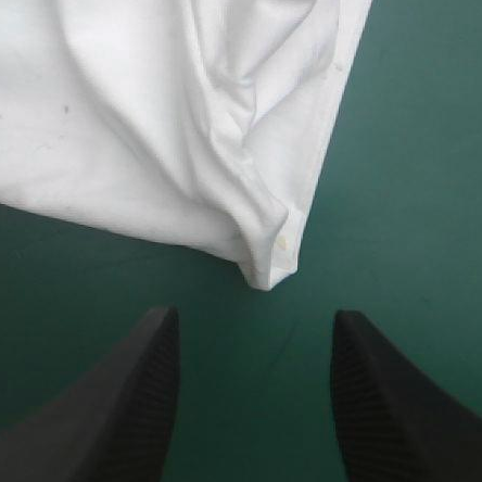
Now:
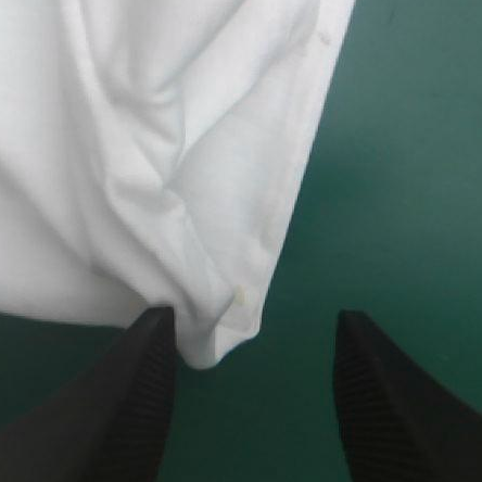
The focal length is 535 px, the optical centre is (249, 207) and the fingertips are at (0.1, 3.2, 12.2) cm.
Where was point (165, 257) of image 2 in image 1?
[245, 183]
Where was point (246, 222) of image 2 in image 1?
[285, 191]
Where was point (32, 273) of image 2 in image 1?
[155, 209]
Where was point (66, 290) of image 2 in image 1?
[177, 219]
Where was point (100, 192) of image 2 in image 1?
[206, 140]
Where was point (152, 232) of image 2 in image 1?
[237, 167]
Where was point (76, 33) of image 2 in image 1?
[194, 50]
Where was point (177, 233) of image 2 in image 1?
[251, 173]
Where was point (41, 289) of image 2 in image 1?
[161, 219]
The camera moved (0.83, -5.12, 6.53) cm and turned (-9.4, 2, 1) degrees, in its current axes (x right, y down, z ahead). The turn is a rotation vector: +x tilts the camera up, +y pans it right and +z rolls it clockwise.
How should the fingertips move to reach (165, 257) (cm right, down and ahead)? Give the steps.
Match in image 1: (245, 183)
Lens distortion: small
Corrected for the turn = (245, 183) rotated by (9.4, -2, -1) degrees = (225, 94)
Disparity in y = 94 - 257 = -163 px
Pixels from centre = 94 - 207 = -113 px
Depth = (focal length * move down - pixels from centre * move ahead) / disparity = (535 * (-5.12) - (-113) * 6.53) / (-163) = (-2739.2 - (-737.89)) / (-163) = -2001.31 / (-163) = 12.3 cm
Right of the camera = (x - centre x) * depth / focal length = (165 - 249) * 12.3 / 535 = -1.9 cm
Down from the camera = (y - centre y) * depth / focal length = (257 - 207) * 12.3 / 535 = 1.1 cm
From the fingertips = (right, down, depth) - fingertips = (-1.9, 1.1, 12.3) - (0.1, 3.2, 12.2) = (-2.0, -2.1, 0.1) cm
Between the fingers? no
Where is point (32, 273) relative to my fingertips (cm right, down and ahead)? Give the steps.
Match in image 1: (155, 209)
Lens distortion: small
Corrected for the turn = (155, 209) rotated by (9.4, -2, -1) degrees = (134, 122)
Disparity in y = 122 - 273 = -151 px
Pixels from centre = 122 - 207 = -85 px
Depth = (focal length * move down - pixels from centre * move ahead) / disparity = (535 * (-5.12) - (-85) * 6.53) / (-151) = (-2739.2 - (-555.05)) / (-151) = -2184.15 / (-151) = 14.5 cm
Right of the camera = (x - centre x) * depth / focal length = (32 - 249) * 14.5 / 535 = -5.9 cm
Down from the camera = (y - centre y) * depth / focal length = (273 - 207) * 14.5 / 535 = 1.8 cm
From the fingertips = (right, down, depth) - fingertips = (-5.9, 1.8, 14.5) - (0.1, 3.2, 12.2) = (-6.0, -1.4, 2.3) cm
Between the fingers? no
